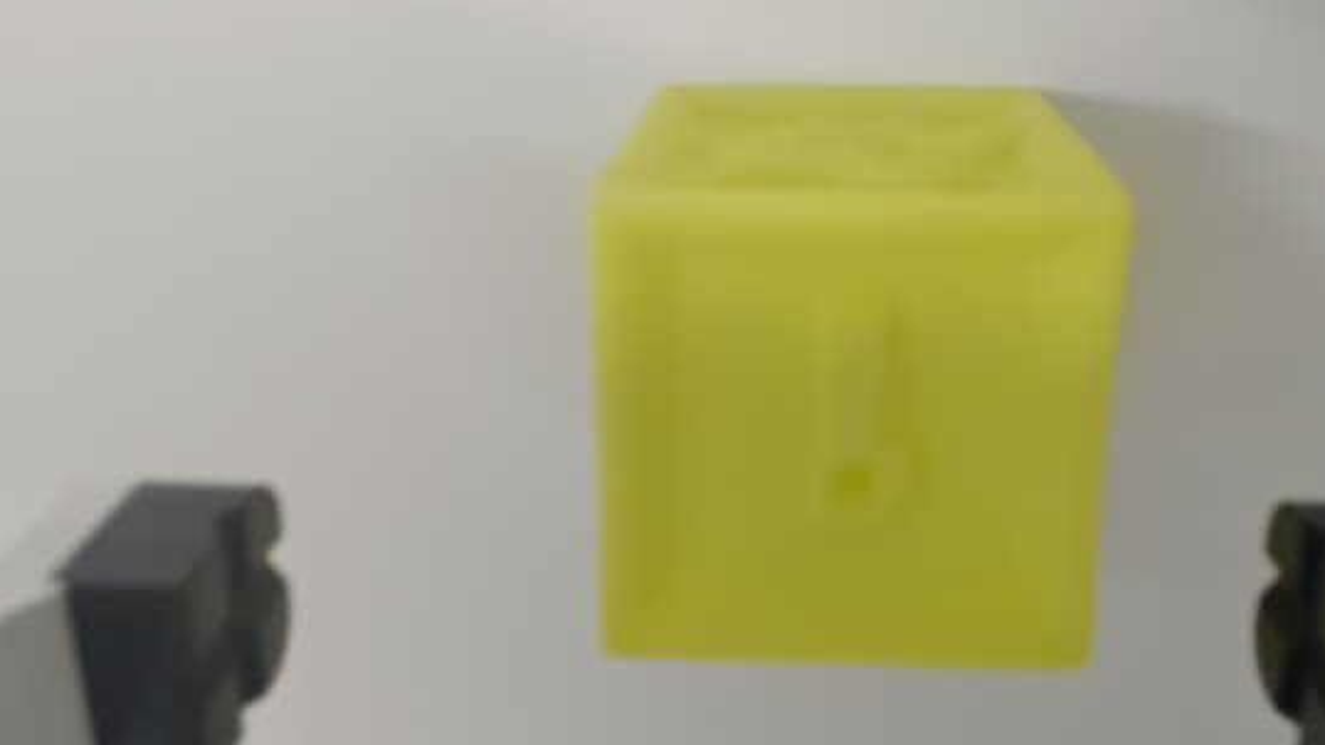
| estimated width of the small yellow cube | 5.4 centimeters. |
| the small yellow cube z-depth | 12.9 centimeters. |
